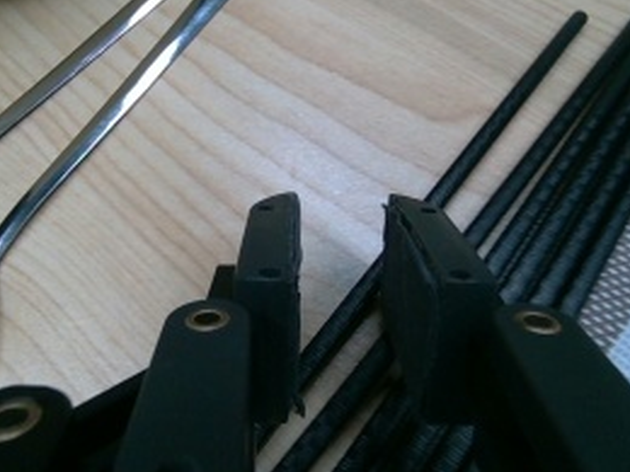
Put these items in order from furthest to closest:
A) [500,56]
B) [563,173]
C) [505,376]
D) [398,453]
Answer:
[500,56]
[563,173]
[398,453]
[505,376]

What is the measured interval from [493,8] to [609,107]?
44 millimetres

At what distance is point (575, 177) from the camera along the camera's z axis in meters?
0.121

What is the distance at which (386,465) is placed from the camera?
9.7cm

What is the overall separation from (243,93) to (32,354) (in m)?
0.081

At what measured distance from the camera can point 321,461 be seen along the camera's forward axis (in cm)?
10.0

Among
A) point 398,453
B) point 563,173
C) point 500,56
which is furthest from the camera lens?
point 500,56

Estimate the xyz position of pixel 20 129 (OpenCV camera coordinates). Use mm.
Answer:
(-79, -29, 138)

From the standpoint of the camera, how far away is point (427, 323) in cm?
7.5

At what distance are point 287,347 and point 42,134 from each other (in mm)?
102

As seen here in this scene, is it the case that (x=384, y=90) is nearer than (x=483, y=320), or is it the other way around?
(x=483, y=320)

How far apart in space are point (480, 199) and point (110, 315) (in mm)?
88

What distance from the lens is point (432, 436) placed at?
0.324ft

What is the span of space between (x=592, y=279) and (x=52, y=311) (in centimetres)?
11.6

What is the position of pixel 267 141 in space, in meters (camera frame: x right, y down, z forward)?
(-0.012, -0.024, 0.133)

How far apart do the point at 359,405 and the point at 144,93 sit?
98mm

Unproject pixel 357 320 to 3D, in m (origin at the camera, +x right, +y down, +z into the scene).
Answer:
(0.009, 0.018, 0.111)

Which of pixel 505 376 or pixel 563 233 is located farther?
pixel 563 233

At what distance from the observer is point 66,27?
0.504ft

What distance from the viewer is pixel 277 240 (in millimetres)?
84

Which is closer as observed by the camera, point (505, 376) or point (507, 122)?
point (505, 376)

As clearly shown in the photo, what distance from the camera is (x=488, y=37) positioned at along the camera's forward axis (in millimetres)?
144

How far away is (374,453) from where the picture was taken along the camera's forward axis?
9.8 cm
